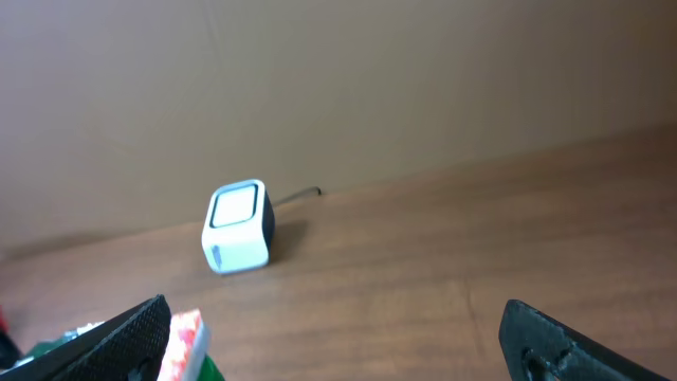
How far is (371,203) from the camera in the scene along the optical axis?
56.9cm

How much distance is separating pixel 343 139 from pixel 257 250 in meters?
0.251

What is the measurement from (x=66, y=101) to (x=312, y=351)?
0.630 m

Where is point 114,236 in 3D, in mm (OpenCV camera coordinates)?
(-477, 102, 737)

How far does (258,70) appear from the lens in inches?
22.33

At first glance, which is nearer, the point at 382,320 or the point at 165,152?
the point at 382,320

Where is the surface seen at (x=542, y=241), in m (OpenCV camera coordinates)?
(0.232, 0.059, 0.382)

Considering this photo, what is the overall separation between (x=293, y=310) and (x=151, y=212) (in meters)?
0.466

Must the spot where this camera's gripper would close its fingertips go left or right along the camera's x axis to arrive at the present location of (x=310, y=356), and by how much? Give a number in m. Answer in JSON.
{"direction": "left", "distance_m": 0.023}

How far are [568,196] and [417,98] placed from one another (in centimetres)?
26.3

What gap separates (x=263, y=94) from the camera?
0.584 metres

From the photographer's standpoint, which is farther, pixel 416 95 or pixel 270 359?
pixel 416 95

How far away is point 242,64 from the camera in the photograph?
1.853 ft

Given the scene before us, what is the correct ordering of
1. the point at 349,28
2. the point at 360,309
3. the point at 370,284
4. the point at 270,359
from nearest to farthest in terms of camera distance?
the point at 270,359, the point at 360,309, the point at 370,284, the point at 349,28

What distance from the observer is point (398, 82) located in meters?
0.560

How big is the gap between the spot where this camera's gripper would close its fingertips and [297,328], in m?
0.289

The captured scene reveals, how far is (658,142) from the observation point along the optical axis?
50.8 cm

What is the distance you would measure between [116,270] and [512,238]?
2.033 feet

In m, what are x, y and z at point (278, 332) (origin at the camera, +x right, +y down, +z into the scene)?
(-0.059, 0.151, 0.360)

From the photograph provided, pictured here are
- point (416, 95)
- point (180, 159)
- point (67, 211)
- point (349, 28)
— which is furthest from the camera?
point (67, 211)

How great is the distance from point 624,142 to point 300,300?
1.810 feet

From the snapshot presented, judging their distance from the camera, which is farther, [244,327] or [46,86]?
[46,86]

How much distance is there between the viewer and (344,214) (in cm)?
55.9

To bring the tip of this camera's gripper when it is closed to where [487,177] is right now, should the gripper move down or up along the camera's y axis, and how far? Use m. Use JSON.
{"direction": "up", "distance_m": 0.055}

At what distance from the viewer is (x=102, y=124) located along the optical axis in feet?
2.059

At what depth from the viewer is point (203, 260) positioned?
1.771 ft

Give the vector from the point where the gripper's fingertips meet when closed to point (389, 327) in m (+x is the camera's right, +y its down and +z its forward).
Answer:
(0.053, 0.098, 0.235)
